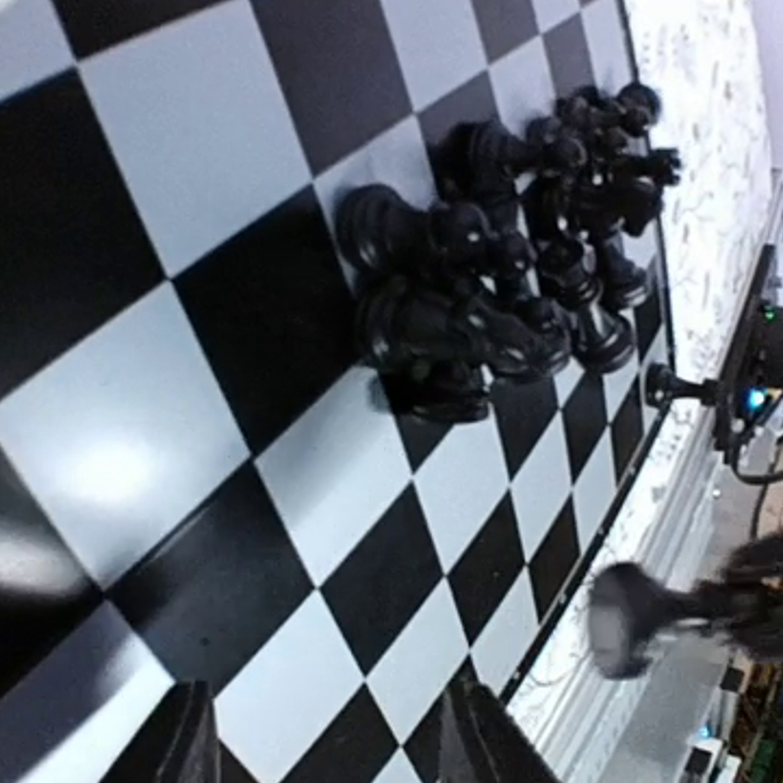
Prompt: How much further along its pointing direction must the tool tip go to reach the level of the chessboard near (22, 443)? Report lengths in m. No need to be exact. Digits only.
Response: 0.01

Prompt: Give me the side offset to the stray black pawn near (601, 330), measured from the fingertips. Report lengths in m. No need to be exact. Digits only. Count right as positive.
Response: +0.07

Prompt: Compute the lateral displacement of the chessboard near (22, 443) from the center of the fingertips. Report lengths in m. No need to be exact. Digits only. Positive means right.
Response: -0.04

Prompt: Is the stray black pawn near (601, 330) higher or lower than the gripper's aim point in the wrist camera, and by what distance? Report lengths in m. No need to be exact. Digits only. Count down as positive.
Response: -0.01

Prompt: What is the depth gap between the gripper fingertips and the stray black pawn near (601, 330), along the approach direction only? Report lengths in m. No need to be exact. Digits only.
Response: 0.11

